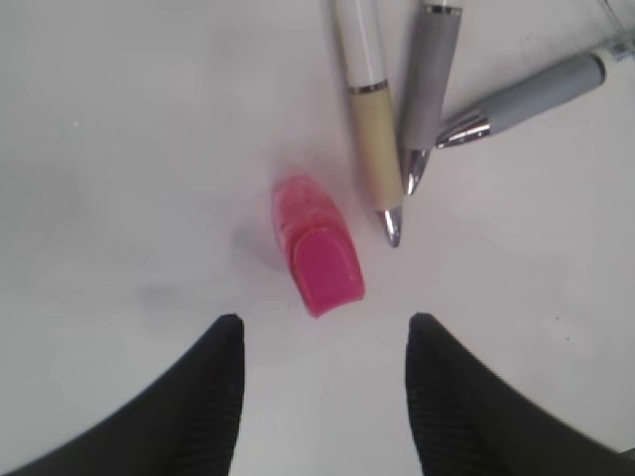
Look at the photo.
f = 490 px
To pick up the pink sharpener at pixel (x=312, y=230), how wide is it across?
1.8cm.

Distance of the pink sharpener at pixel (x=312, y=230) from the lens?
12.7cm.

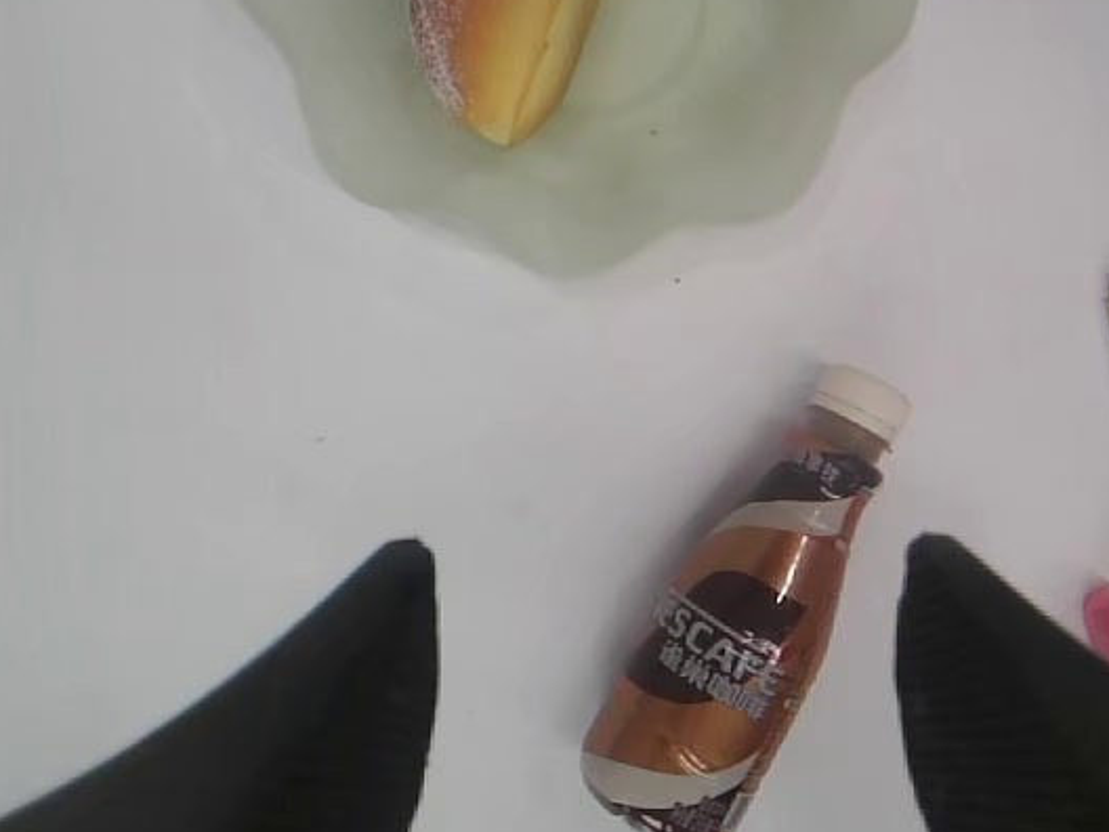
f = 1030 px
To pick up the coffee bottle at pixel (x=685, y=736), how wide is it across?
5.3cm.

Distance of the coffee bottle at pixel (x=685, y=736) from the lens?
32.5cm.

